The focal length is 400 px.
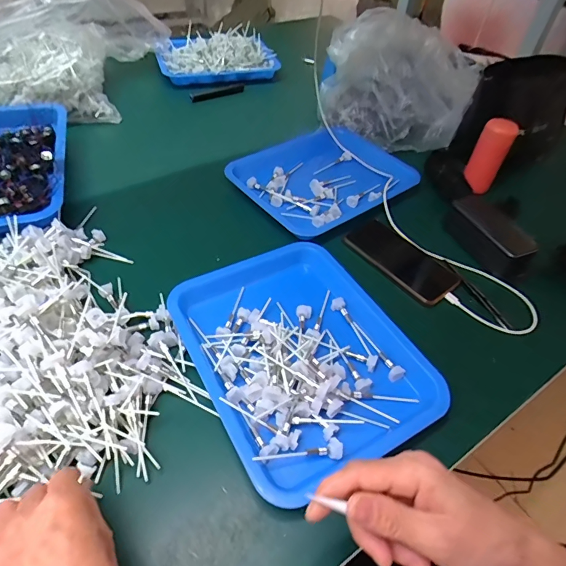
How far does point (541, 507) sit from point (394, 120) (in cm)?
111.8

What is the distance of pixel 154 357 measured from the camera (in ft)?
1.450

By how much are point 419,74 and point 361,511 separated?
793 mm

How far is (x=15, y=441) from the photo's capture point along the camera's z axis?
0.332 metres

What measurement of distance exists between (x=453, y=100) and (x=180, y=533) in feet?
2.739

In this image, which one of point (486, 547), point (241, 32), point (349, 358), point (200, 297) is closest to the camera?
point (486, 547)

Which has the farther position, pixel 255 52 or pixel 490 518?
pixel 255 52

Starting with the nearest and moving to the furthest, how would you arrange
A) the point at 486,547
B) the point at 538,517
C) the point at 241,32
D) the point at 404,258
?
the point at 486,547
the point at 404,258
the point at 241,32
the point at 538,517

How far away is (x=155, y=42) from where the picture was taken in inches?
38.58

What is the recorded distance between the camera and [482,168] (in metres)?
0.730

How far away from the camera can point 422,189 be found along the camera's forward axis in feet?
2.377

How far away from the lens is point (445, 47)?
78.0 cm

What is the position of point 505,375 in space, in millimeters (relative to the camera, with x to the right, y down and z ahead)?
(273, 114, 495)

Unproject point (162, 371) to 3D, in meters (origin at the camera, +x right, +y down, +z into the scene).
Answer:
(-0.128, 0.095, 0.430)

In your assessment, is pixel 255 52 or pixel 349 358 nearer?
pixel 349 358

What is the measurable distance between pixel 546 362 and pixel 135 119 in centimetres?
94.1

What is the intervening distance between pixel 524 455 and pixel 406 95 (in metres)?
1.059

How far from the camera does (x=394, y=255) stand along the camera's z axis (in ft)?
2.010

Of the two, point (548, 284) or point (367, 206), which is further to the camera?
point (367, 206)

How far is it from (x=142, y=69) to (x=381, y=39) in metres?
0.543

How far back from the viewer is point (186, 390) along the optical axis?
16.85 inches

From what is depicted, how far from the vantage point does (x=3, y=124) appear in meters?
0.676

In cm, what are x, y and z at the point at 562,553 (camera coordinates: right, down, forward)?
(18.2, 17.6, 26.3)
